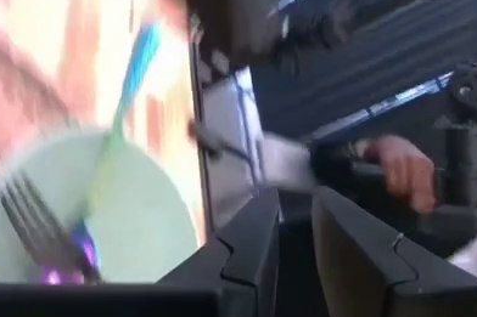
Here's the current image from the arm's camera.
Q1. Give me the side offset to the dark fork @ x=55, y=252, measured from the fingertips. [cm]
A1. 13.6 centimeters to the left.

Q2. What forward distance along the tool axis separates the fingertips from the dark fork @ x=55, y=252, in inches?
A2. 4.0 inches.

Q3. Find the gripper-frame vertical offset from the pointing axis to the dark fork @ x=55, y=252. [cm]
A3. 9.0 centimeters down.

